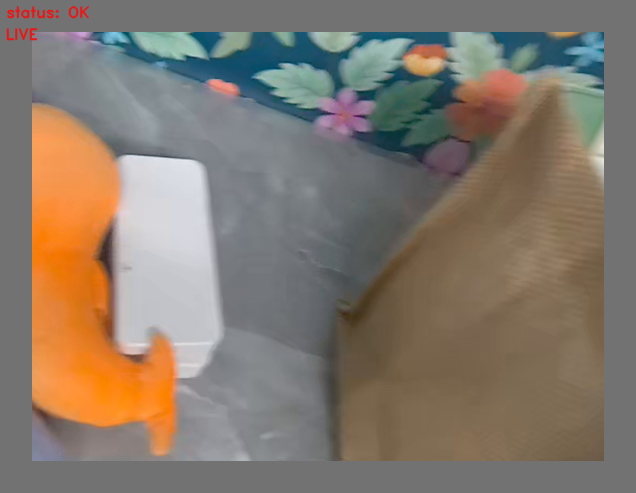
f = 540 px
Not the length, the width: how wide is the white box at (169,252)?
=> 7.0 cm
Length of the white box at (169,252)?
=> 12.9 cm
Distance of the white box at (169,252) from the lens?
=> 36.5 cm
